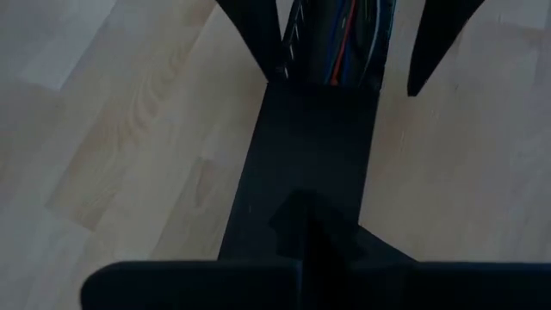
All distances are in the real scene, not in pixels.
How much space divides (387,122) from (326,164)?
6.4 centimetres

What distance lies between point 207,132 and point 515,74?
0.171m

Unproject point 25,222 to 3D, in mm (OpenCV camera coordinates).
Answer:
(-156, 42, 173)

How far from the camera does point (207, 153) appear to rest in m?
0.164

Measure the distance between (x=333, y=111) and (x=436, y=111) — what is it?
74 millimetres

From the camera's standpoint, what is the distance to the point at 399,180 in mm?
145

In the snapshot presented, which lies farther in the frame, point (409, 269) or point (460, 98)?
point (460, 98)

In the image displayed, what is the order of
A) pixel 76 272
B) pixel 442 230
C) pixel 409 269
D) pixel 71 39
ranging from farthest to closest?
pixel 71 39 → pixel 76 272 → pixel 442 230 → pixel 409 269

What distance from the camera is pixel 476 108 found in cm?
14.6

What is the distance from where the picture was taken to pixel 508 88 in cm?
14.6

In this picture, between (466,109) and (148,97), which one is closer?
(466,109)

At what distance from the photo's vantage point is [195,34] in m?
0.181

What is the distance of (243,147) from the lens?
0.529ft

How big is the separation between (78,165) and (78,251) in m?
0.052

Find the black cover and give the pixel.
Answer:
[297,164]

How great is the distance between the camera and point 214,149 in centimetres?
16.3

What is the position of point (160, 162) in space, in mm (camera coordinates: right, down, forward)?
(-69, 4, 167)

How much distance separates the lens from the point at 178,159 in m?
0.166
